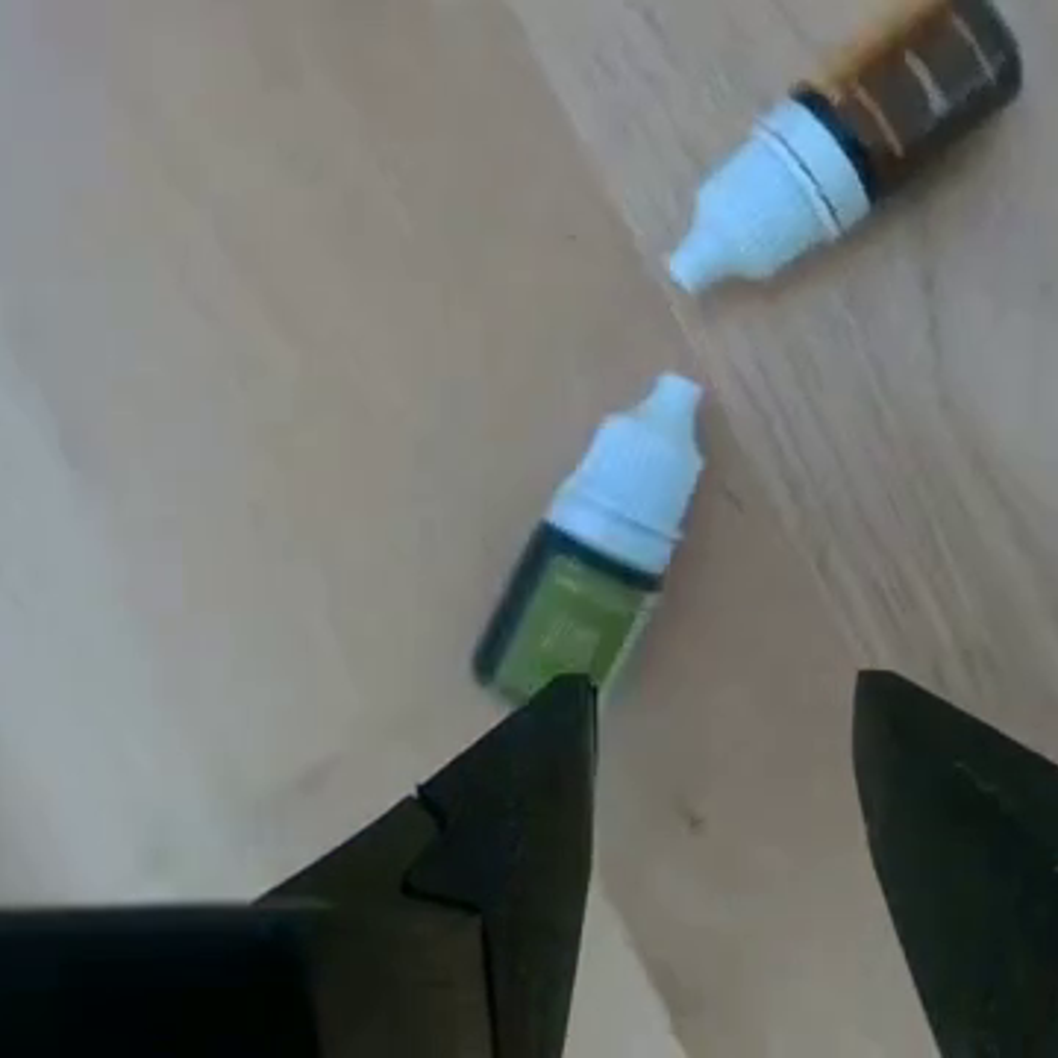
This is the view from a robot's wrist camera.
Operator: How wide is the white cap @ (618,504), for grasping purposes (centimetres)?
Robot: 1.4
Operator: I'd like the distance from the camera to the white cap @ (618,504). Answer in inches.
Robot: 4.9
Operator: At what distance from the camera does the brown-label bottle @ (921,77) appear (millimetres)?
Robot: 114
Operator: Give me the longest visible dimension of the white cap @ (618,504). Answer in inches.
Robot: 1.0
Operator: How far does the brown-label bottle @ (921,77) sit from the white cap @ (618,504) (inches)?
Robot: 2.5
